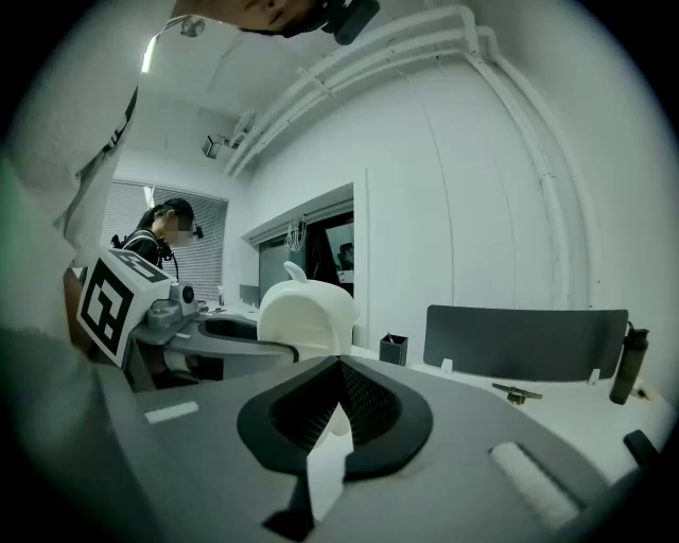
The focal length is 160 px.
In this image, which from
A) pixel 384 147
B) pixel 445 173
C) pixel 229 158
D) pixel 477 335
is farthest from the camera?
pixel 229 158

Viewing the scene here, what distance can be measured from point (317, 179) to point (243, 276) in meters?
1.987

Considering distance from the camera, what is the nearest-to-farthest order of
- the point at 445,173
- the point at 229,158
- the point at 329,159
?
1. the point at 445,173
2. the point at 329,159
3. the point at 229,158

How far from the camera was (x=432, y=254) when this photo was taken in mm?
798

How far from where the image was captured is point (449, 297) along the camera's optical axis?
0.731 metres

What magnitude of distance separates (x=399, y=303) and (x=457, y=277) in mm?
354

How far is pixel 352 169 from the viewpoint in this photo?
115.7 cm

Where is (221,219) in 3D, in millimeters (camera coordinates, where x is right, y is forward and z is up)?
(-1897, 2179, 824)

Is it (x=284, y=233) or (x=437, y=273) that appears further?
(x=284, y=233)

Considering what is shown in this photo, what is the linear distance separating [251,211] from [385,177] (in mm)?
2182

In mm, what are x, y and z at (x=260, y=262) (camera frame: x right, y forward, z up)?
(-1355, 2601, 131)

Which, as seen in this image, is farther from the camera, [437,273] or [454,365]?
[437,273]

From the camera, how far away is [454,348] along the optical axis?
48.4cm

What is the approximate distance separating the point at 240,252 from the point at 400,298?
8.358ft

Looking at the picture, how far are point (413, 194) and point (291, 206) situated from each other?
1.250 meters

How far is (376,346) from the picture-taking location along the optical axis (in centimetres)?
97.1

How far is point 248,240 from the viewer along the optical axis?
2.501m

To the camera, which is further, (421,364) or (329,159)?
(329,159)

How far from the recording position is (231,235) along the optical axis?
2303 mm

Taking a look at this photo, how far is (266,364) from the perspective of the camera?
0.101 meters

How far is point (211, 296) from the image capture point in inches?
82.80

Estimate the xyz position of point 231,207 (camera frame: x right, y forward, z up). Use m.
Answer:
(-1.783, 2.277, 1.045)

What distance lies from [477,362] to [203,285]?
3.045 meters
